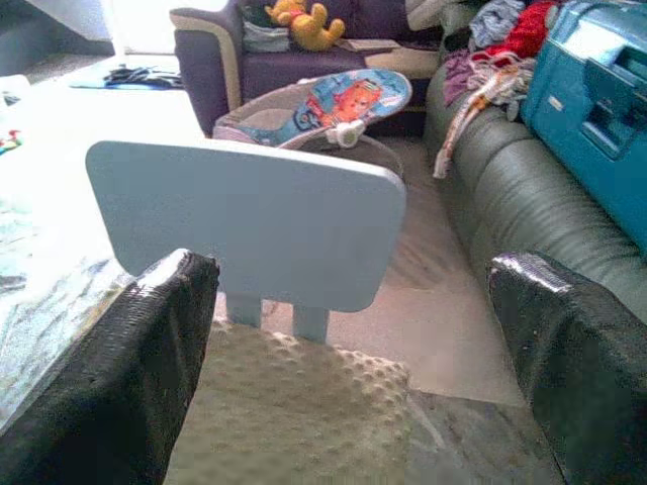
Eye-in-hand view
**Camera-to-baby bouncer located at <324, 106> range?**
1528 millimetres

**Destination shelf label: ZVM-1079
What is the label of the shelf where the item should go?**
ZVM-1079

**What depth would a depth sensor at the camera report for the spot at pixel <281, 352>?**
524 millimetres

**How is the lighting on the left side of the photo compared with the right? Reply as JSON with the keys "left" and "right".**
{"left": "overexposed", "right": "darker"}

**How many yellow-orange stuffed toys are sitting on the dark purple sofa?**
One

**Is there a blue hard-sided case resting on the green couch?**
Yes, it is

